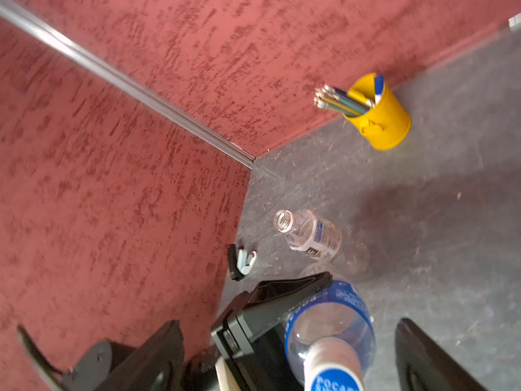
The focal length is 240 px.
### Robot, how far are your fingertips from the small white cap located at [333, 388] (cm)? Number only.
4.8

